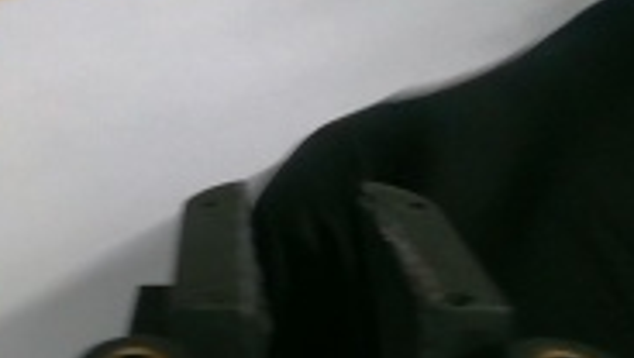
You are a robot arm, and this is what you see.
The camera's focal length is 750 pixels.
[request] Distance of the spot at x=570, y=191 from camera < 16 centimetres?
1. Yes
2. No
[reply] 2
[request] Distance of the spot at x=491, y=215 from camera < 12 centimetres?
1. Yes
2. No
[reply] 2
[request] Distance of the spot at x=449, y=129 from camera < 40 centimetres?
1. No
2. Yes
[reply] 2
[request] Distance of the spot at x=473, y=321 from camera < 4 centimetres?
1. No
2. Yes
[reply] 1
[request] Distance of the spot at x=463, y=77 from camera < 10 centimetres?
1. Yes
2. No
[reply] 2
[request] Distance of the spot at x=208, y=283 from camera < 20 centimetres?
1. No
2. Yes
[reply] 2
